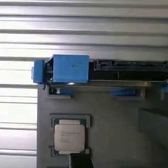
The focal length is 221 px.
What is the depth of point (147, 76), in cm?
16.3
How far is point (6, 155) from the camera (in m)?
0.328
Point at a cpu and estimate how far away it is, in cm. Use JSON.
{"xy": [70, 136], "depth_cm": 30.1}
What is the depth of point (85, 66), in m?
0.159
